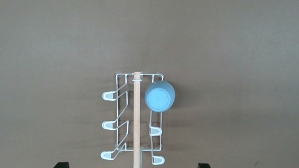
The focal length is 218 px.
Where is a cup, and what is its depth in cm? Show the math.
Location: (160, 96)
Edge pixels: (160, 80), (160, 112)
Span in the image = 112 - 80 = 32 px
True span ≈ 7.1 cm
Distance from the camera = focal length · true span / span in the image = 218 · 7.1 / 32 = 48.4 cm
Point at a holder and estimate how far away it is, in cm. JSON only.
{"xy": [110, 123], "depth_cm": 49.1}
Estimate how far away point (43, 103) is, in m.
0.637
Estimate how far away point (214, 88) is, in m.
0.629
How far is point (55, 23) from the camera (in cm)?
60.3
